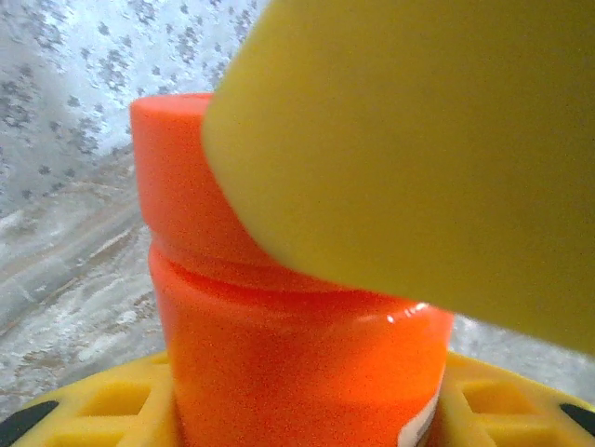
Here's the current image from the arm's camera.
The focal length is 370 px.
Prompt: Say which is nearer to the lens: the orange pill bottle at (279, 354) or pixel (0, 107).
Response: The orange pill bottle at (279, 354).

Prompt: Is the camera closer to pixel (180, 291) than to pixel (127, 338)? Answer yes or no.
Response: Yes.

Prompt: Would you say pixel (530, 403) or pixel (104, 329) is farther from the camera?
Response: Pixel (104, 329).

